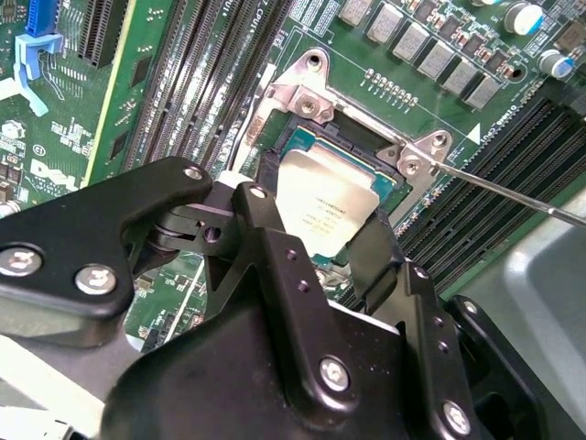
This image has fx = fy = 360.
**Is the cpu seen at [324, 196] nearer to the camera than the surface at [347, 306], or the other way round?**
cpu seen at [324, 196]

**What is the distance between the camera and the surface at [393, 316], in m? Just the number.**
0.107

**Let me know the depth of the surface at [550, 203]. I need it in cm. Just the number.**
15.1

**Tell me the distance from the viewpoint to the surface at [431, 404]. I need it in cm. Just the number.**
7.0

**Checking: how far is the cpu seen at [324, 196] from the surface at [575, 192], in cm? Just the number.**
10.5

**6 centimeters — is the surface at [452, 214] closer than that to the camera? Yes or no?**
no

